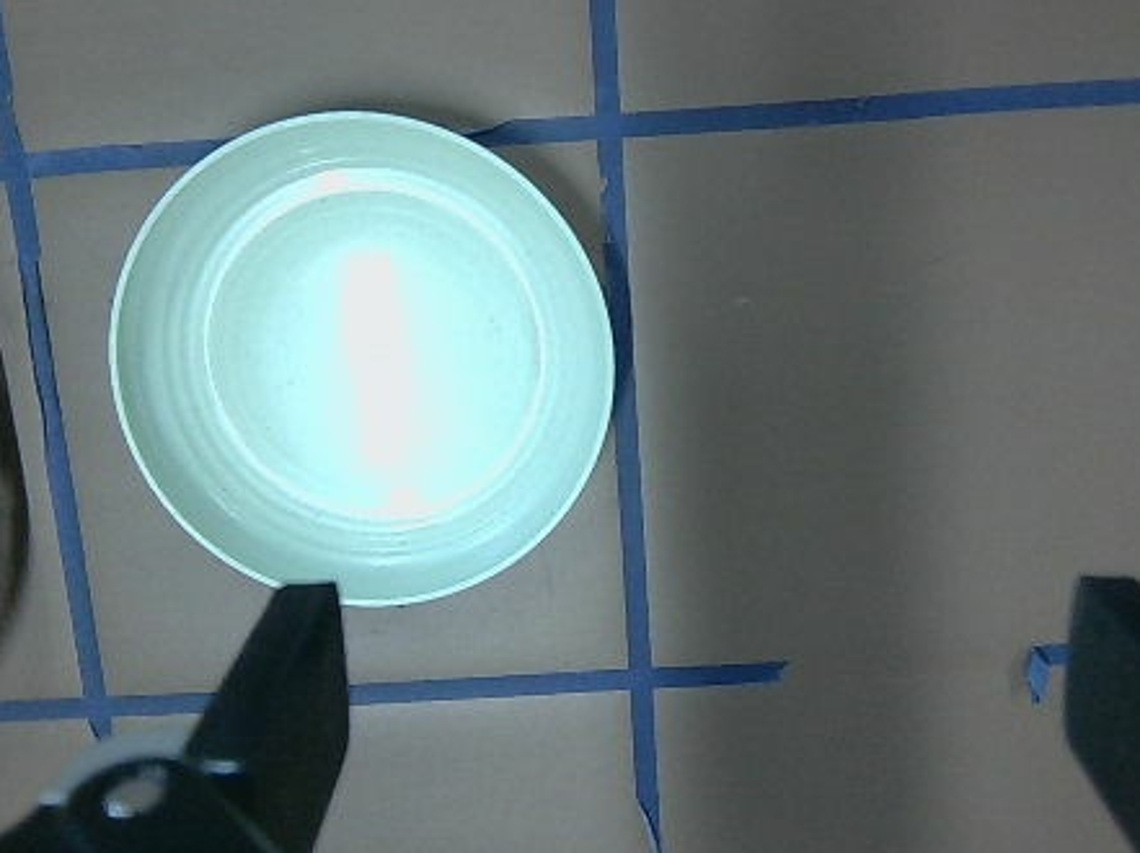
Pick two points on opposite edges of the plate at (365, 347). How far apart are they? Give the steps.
Physical size: about 19.8 cm
Edge pixels: (114, 296), (609, 416)
Apparent size = sqrt((609 - 114)^2 + (416 - 296)^2) = 509 px
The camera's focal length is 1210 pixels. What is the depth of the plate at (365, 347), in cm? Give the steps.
Depth = focal length * physical size / apparent size = 1210 * 19.8 / 509 = 47.1 cm
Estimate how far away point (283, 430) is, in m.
0.496
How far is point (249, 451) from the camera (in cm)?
49.6
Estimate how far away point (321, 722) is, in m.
0.134
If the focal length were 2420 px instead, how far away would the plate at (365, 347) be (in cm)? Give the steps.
Depth = focal length * physical size / apparent size = 2420 * 19.8 / 509 = 94.1 cm
